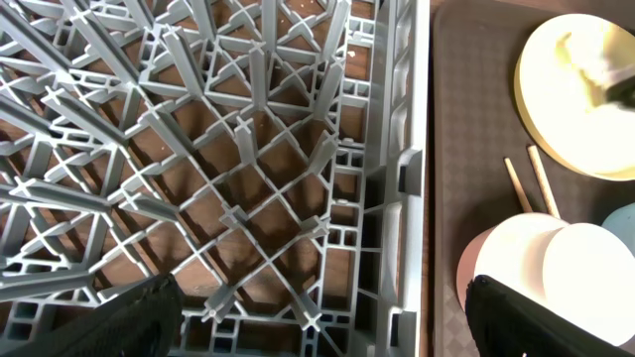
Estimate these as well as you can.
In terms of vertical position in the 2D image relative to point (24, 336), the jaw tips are further up.
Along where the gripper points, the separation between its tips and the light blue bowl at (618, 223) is 18.0 centimeters.
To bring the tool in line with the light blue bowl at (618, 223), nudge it right.
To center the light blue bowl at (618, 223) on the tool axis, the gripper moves 27.9 centimeters right and 9.6 centimeters down.
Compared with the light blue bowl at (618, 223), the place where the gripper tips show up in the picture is lower.
